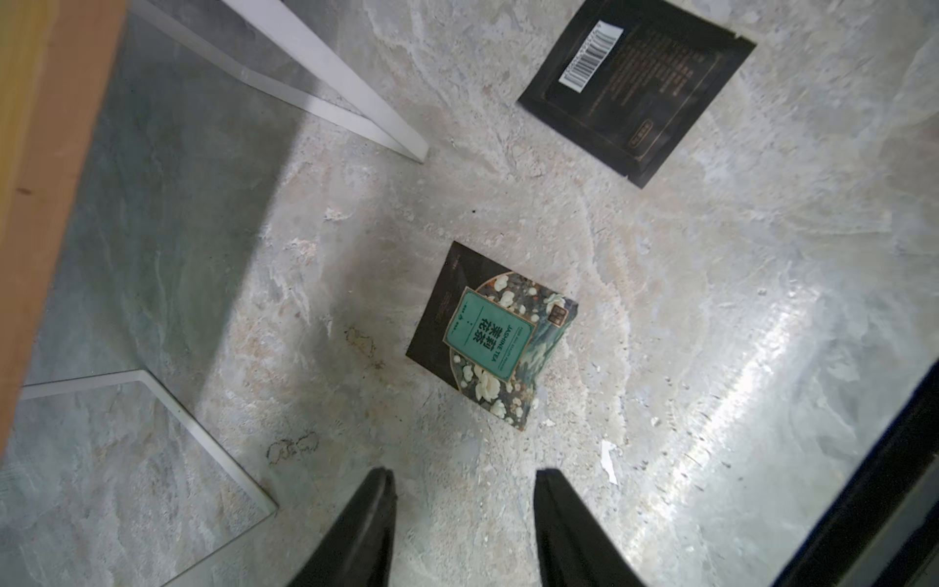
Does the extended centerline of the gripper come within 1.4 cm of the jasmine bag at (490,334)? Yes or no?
No
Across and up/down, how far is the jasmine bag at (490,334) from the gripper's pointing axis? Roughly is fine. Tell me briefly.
You'd move 2 cm right and 2 cm down.
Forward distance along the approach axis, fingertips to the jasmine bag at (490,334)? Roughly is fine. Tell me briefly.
The jasmine bag at (490,334) is 11 cm ahead.
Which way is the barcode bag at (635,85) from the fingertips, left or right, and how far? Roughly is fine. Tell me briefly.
That's 9 cm right.
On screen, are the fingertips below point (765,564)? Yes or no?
No.
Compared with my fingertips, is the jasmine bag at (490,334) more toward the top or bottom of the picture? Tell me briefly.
The jasmine bag at (490,334) is closer to the top edge than the fingertips.
